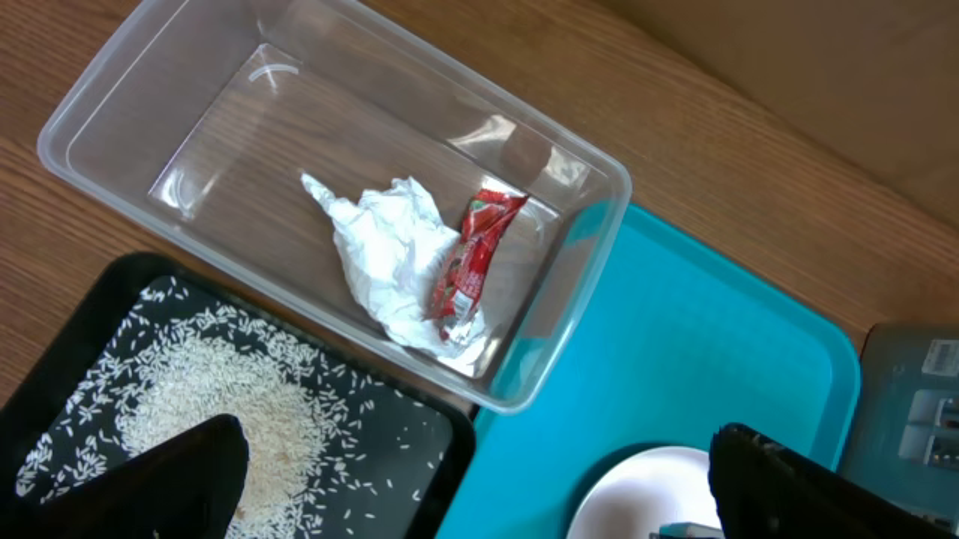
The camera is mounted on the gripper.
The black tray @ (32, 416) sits 372 mm from the gripper's fingertips.
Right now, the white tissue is 264 mm from the gripper tips.
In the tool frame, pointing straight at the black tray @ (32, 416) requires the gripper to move down.
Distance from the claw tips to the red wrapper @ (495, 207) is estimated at 309 mm.
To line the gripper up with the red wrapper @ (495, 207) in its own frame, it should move 10 mm right and 54 mm down.
